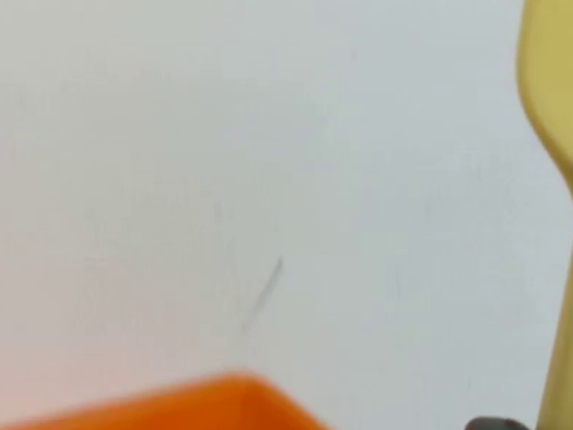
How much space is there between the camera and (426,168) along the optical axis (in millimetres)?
387

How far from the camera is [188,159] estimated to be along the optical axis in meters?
0.309

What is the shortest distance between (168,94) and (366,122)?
95 millimetres

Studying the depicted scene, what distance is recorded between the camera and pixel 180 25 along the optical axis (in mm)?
288

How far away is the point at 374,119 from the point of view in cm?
35.9

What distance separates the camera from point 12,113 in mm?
267

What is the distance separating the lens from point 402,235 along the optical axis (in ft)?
1.287

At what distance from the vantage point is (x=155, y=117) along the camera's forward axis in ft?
0.965

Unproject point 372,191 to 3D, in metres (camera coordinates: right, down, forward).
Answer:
(0.036, -0.010, 0.372)

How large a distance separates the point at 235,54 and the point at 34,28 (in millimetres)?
72

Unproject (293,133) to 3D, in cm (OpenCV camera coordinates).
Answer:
(0.2, -3.1, 33.4)

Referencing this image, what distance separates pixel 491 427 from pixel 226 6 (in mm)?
216

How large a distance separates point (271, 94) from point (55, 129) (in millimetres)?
83

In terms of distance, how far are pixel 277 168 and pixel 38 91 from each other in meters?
0.100

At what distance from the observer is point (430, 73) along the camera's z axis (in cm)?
37.1

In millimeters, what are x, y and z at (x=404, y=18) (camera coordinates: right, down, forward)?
(46, -77, 351)

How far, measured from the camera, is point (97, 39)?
27.3cm
